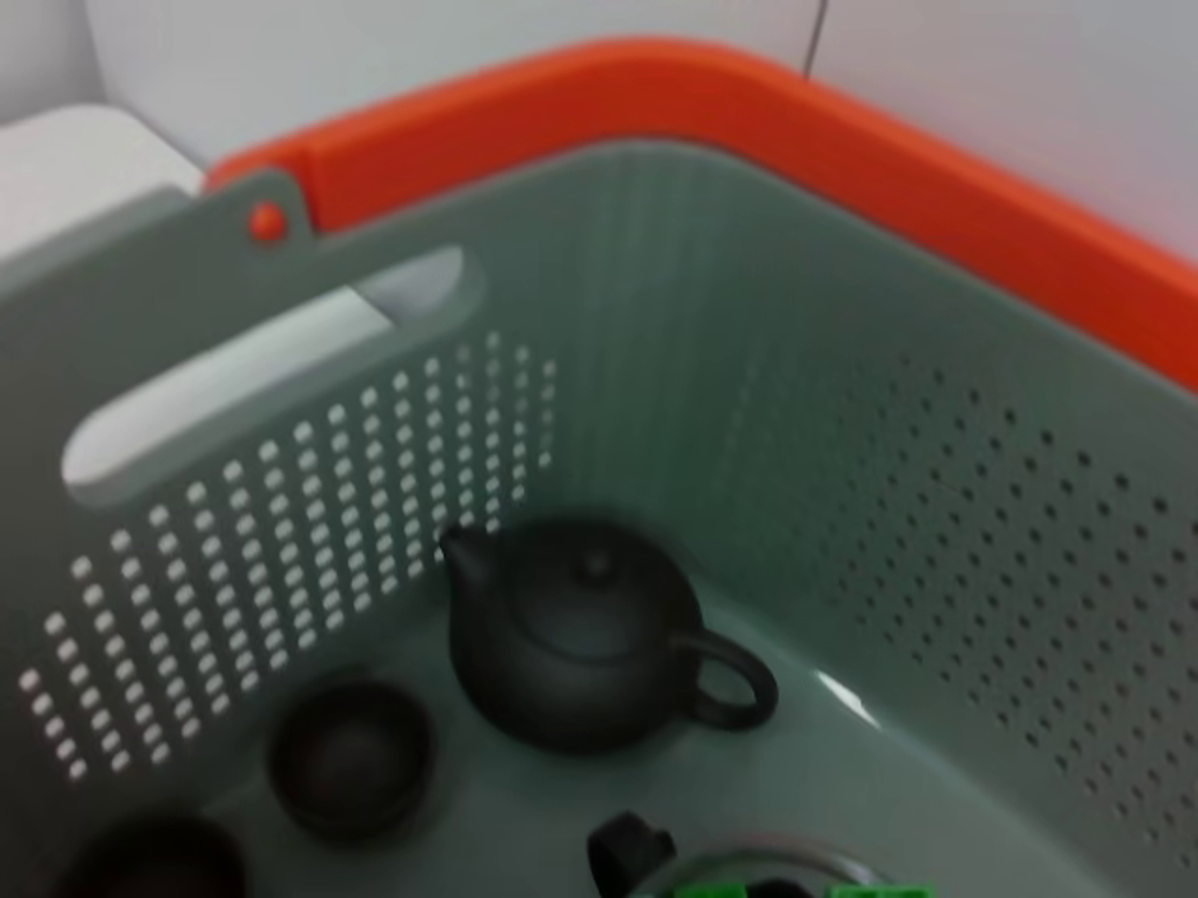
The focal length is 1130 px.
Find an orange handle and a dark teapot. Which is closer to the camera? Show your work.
Orange handle: at (405, 150), depth: about 26.0 cm
Dark teapot: at (581, 640), depth: about 34.2 cm
Compare the depths: 26.0 < 34.2
Closer: orange handle
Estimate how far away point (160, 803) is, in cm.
33.3
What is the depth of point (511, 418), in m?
0.343
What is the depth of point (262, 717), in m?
0.351
